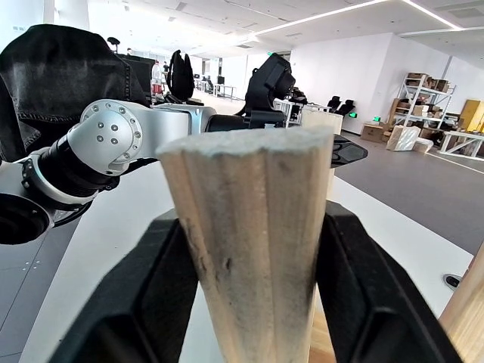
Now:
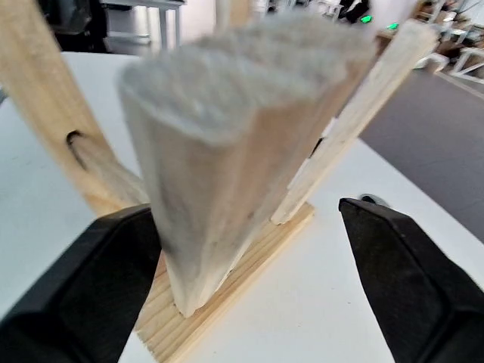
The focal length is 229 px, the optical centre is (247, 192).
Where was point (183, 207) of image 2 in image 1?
moved
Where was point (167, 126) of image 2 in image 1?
moved
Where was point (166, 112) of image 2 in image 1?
moved
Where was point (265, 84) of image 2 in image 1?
moved
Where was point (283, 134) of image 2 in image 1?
moved
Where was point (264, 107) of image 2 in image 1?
moved
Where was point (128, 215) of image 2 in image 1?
on the gripper
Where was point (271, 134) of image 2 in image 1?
moved
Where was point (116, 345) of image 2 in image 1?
on the gripper
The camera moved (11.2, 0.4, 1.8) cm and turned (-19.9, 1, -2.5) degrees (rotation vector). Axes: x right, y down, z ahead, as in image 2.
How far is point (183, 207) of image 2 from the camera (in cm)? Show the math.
Same point in image 1: it moved, so can't triangulate
Depth ≈ 5.8 cm
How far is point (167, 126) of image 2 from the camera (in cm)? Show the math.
Same point in image 1: it moved, so can't triangulate
Depth ≈ 4.1 cm
